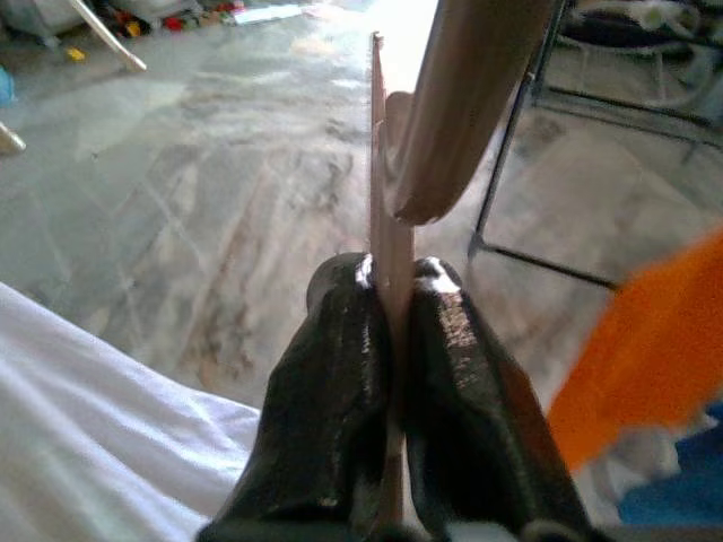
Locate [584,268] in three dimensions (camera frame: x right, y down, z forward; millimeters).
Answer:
(493, -5, 1004)

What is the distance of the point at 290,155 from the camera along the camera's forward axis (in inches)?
48.92

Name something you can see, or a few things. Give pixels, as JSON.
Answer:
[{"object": "thin pink hanger", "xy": [392, 232]}]

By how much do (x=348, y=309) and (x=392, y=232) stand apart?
1.4 centimetres

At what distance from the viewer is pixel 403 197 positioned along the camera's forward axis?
0.06 meters

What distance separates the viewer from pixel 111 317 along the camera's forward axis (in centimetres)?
90.9

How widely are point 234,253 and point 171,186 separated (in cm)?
29.8

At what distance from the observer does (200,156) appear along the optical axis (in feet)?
4.04

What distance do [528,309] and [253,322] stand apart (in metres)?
0.55

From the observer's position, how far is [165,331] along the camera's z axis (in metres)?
0.89

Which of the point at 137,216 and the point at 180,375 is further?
the point at 137,216

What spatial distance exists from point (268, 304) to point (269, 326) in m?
0.05

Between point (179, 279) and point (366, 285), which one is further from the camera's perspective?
point (179, 279)

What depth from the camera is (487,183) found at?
117.7cm

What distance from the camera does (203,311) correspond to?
92.0 centimetres

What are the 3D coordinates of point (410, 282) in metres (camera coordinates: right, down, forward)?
(0.008, 0.002, 0.075)

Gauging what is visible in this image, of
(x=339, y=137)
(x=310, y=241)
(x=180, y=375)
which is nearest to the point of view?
(x=180, y=375)

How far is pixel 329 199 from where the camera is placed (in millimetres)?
1130
